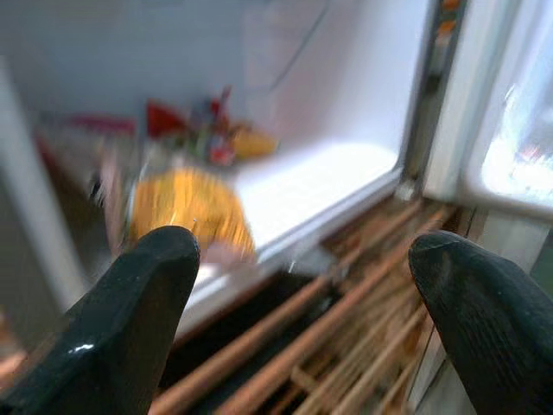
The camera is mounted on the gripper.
Can you tell me which is farther away, the point at (413, 186) or the point at (505, 32)? point at (413, 186)
Q: distance between the point at (390, 80) and the point at (253, 73)? Report lengths in metres. Round it. 0.18
How far is the point at (422, 251) away from the point at (331, 273)? Report lengths in metres. Round it. 0.24
What is the depth separation between the point at (331, 273) and the point at (253, 73), the farther of the two? Report lengths in metres. Round it. 0.13
Compute the depth of the point at (390, 80) in camera coordinates. Report lengths in metres. Round it. 0.39
